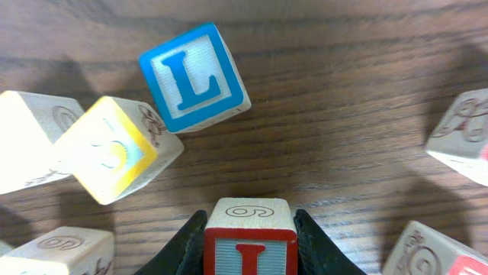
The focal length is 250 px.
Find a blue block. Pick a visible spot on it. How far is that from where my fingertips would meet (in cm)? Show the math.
Where the fingertips would meet: at (243, 225), depth: about 9.5 cm
Blue block: at (191, 72), depth: about 8.5 cm
Ahead = object depth - fingertip depth = 8.5 - 9.5 = -1.0 cm
Right of the fingertips: about -1.8 cm
Down from the fingertips: about -5.6 cm
Total distance = sqrt(ahead^2 + right^2 + down^2) = sqrt((-1.0)^2 + (-1.8)^2 + (-5.6)^2) = 6.0 cm
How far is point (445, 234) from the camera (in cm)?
10.9
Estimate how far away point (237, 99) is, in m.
0.084
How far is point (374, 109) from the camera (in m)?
0.109
